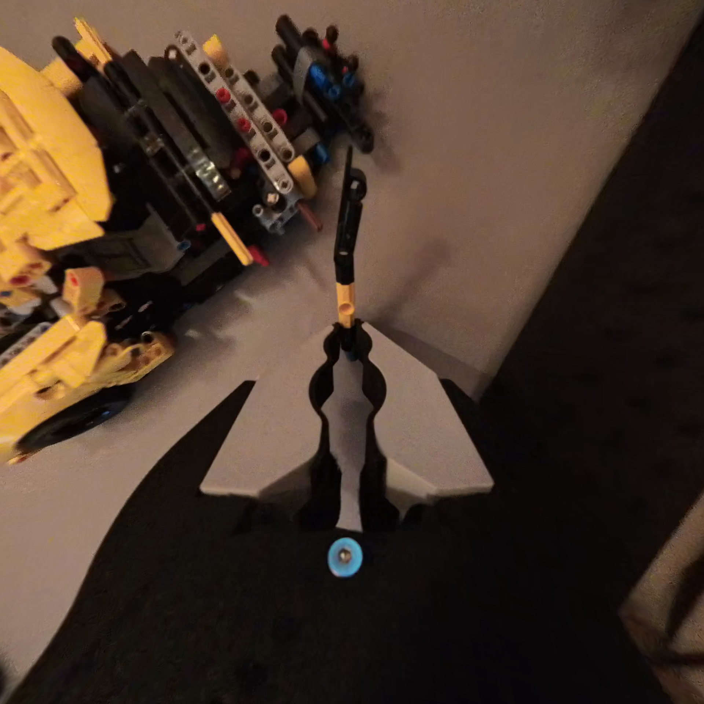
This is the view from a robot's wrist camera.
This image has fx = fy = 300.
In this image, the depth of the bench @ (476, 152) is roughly 14.9cm.
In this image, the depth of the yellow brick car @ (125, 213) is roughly 13.4cm.
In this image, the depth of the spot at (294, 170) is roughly 13.0cm.
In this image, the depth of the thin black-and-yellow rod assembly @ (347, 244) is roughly 10.7cm.
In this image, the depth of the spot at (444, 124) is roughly 14.9cm.
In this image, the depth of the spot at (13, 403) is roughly 12.4cm.
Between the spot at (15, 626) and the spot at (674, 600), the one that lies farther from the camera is the spot at (15, 626).
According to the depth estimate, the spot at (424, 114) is 15.0cm from the camera.
